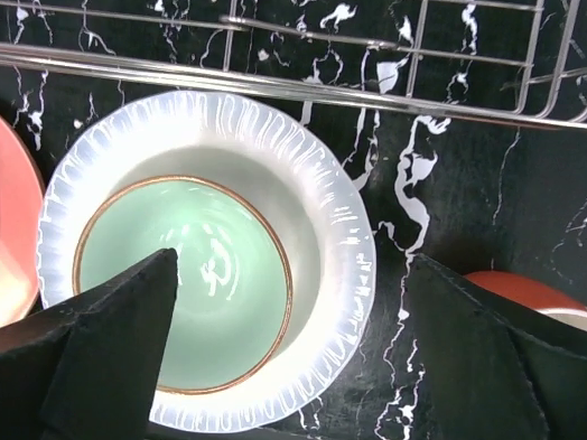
[request] What's the depth to the pale green bowl at (212,237)?
[reply] 273 millimeters
[request] Estimate the camera's range to the surface at (272,141).
[reply] 248 millimeters
[request] How far away from the viewer does the white plate at (323,192) sit?
[reply] 250 millimeters
[request] Estimate the camera's range to the surface at (387,290).
[reply] 292 millimeters
[request] Give an estimate of the distance between the pale green bowl at (212,237) and the white plate at (323,192).
[reply] 76 millimeters
[request] Does the gap between the lens and the surface at (576,84) exceed 610 millimeters? Yes or no?
[reply] No
[request] The surface at (158,260) — depth?
[reply] 135 millimeters
